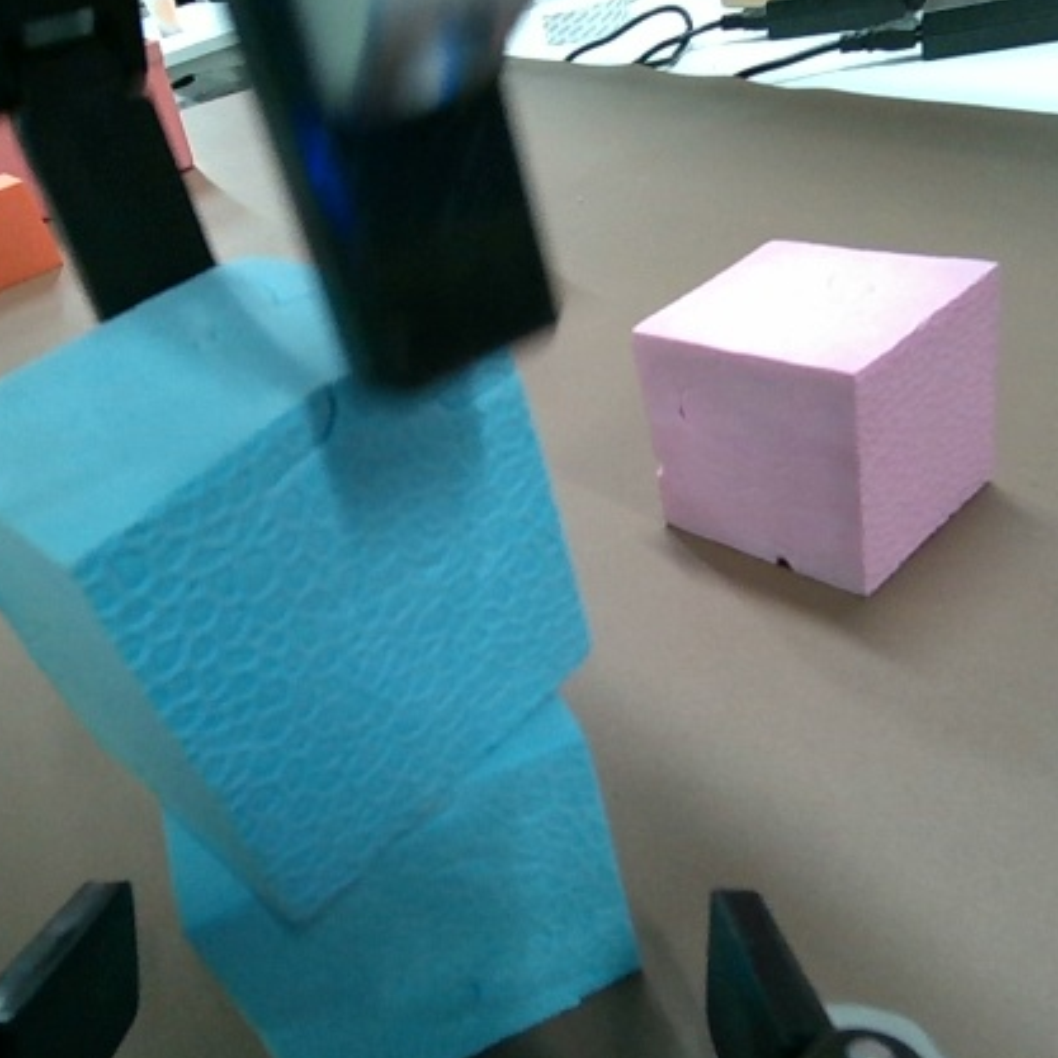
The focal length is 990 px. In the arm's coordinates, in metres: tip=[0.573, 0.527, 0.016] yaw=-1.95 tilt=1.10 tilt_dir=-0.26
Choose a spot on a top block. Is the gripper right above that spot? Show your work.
Top block: at (254, 549)
Going straight down, the gripper lands at: (431, 909)
Gap right in the image ≈ 0.003 m
Gap up in the image ≈ -0.011 m (measured in the arm's xy plane; from this camera angle, the point appears above the landing spot)
Image right, in the arm's axes = (cos(yaw), sin(yaw)) = (cos(-1.95), sin(-1.95)) = (-0.370, -0.929)
Image up, in the arm's axes = (-sin(yaw), cos(yaw)) = (0.929, -0.370)
Move = gap right * image right + gap up * image up = 0.003 * (-0.370, -0.929) + (-0.011) * (0.929, -0.370) = (-0.011, 0.001) m
Goal = tip + move = (0.573, 0.527) + (-0.011, 0.001) = (0.562, 0.528) m
Length of the move = sqrt((-0.011)^2 + 0.001^2) = 0.011 m
Lined up (within 0.02 m)? 0.011 < 0.02, so yes
